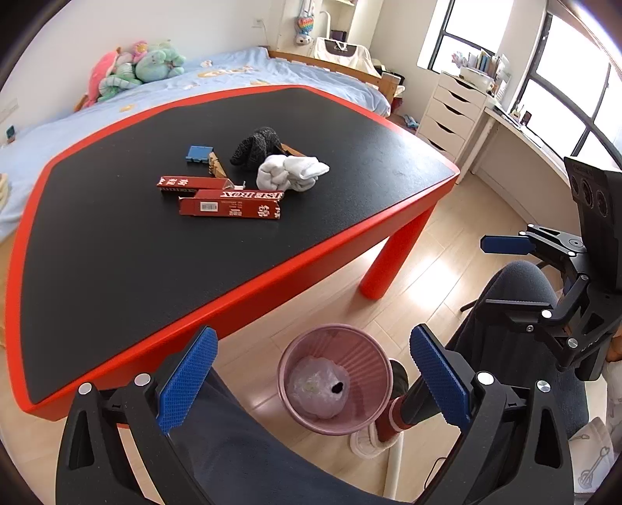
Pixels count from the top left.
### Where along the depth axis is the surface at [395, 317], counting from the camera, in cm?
70.6

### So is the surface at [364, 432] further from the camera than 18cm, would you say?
yes

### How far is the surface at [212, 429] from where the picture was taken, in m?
0.211

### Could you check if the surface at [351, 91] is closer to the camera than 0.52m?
no

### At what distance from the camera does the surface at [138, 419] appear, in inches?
1.8

